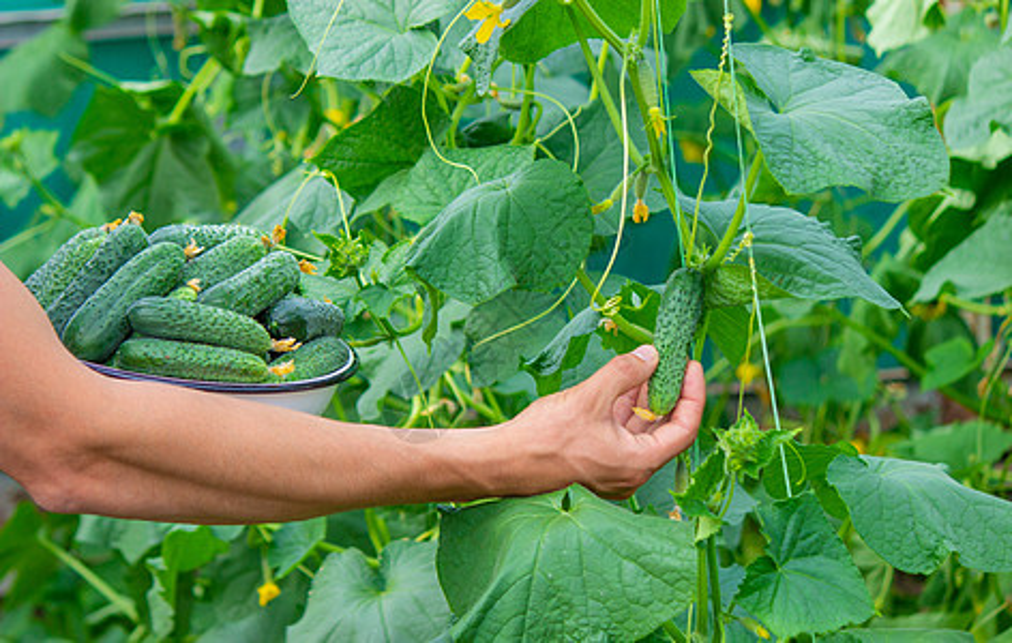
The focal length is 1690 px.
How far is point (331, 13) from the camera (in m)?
1.543
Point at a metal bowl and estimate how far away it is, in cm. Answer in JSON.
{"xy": [260, 393], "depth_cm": 126.0}
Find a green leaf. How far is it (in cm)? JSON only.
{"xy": [841, 127], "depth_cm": 131.4}
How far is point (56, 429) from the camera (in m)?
1.185
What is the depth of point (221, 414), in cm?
122.8
